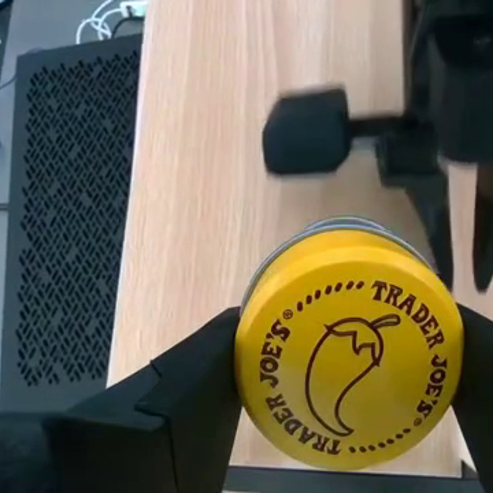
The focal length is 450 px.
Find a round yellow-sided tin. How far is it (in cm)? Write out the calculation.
Pixel: (348, 344)
Opposite edges: (262, 431), (427, 265)
Apparent size = √((427 - 262)² + (431 - 265)²) = 234 px
Physical size ≈ 4.6 cm
Distance = focal length × physical size / apparent size = 450 × 4.6 / 234 = 8.8 cm
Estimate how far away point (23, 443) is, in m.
0.034
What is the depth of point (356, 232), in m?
0.090
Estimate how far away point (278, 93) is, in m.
0.283
